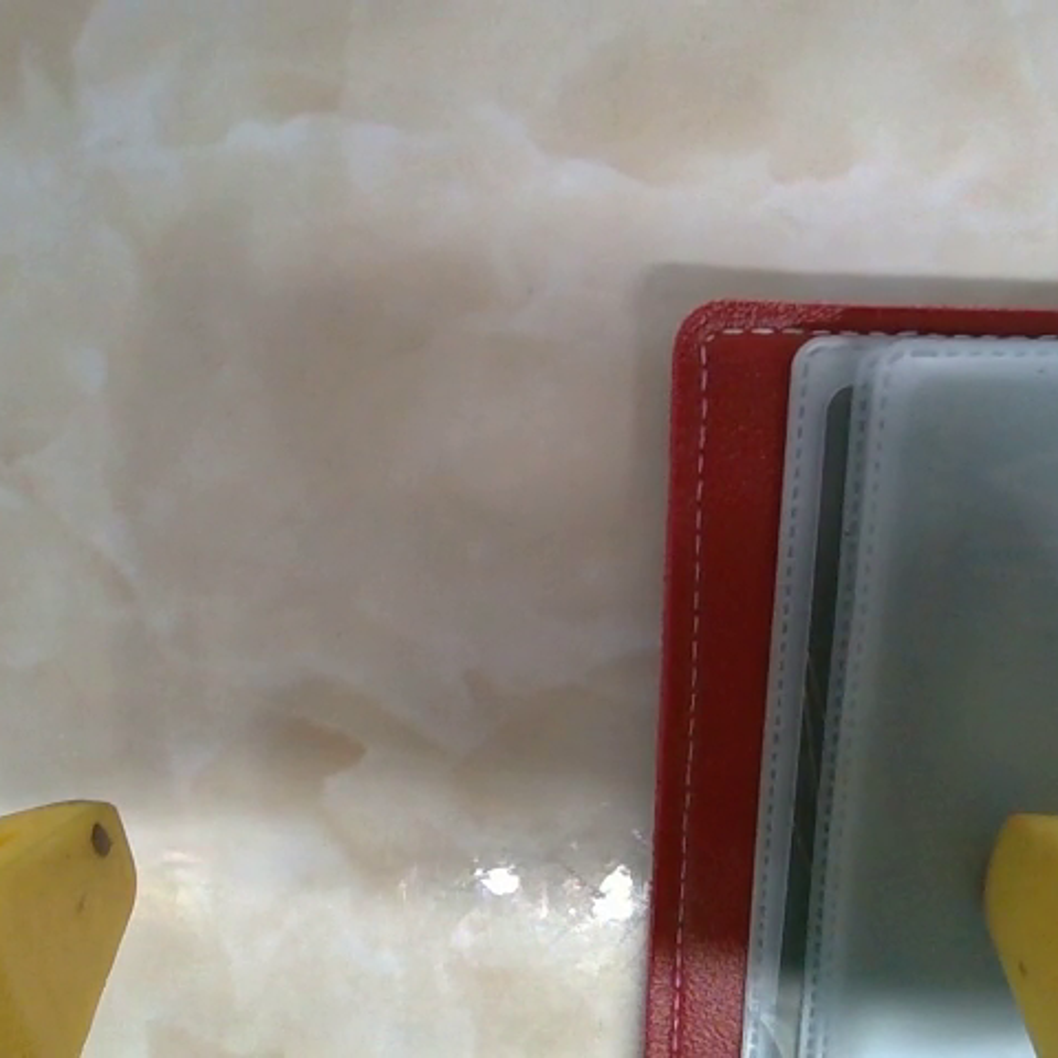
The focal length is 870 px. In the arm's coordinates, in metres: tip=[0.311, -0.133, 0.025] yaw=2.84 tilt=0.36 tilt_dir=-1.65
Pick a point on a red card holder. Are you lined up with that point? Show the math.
Red card holder: pixel (735, 347)
Going straight down, the gripper lands at: (568, 800)
Offset right in the picture ≈ 0.019 m
Offset up in the picture ≈ 0.055 m
Picture right, in the arm's axes = (cos(yaw), sin(yaw)) = (cos(2.84), sin(2.84)) = (-0.955, 0.297)
Picture up, in the arm's axes = (-sin(yaw), cos(yaw)) = (-0.297, -0.955)
Move = offset right · picture right + offset up · picture up = 0.019 · (-0.955, 0.297) + 0.055 · (-0.297, -0.955) = (-0.034, -0.047) m
Target = tip + move = (0.311, -0.133) + (-0.034, -0.047) = (0.277, -0.180) m
Distance to move = √((-0.034)² + (-0.047)²) = 0.058 m
Lined up (within 0.02 m)? 0.058 ≥ 0.02, so no
